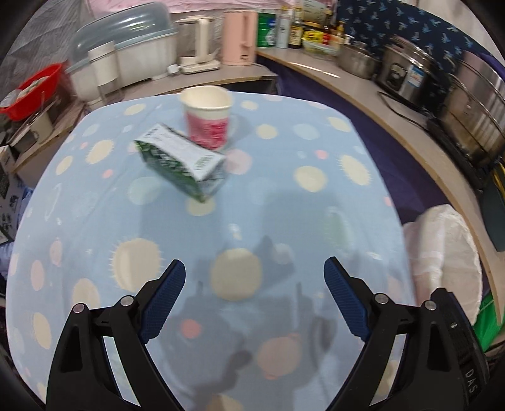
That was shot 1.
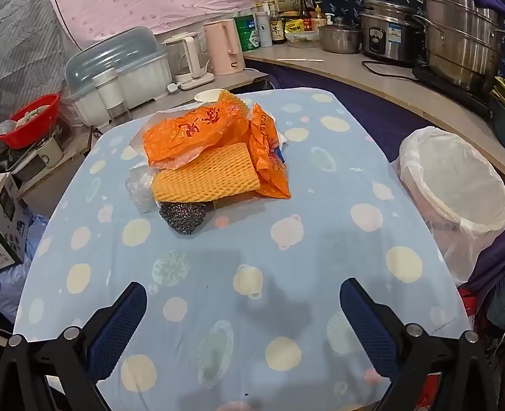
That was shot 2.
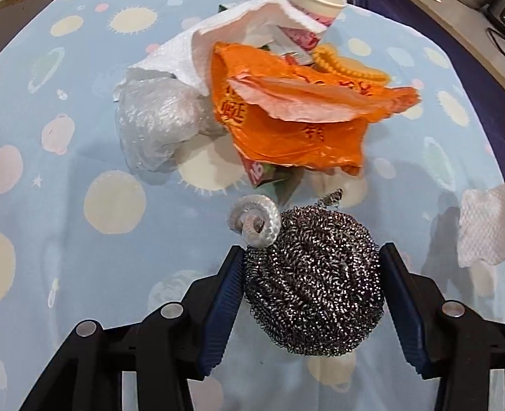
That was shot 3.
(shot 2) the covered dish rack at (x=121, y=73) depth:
0.626 m
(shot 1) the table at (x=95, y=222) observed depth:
0.188 m
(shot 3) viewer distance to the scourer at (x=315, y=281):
0.095 m
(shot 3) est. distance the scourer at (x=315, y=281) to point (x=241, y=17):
0.163 m
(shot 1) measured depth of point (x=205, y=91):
0.220 m
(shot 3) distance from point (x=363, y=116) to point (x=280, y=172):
0.085 m
